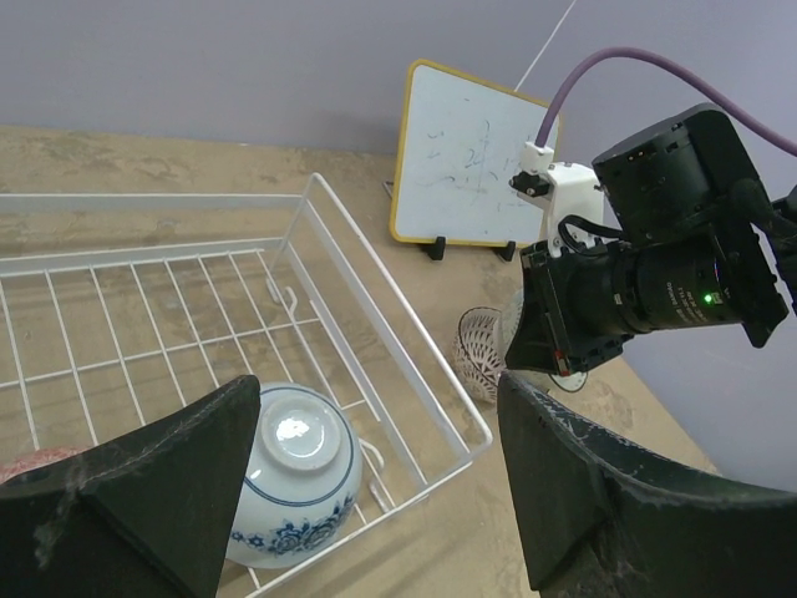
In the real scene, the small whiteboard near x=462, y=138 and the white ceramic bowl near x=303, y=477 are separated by 48.3 centimetres, point to point.
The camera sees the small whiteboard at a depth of 61.9 centimetres.
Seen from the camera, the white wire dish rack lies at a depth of 38.6 centimetres.
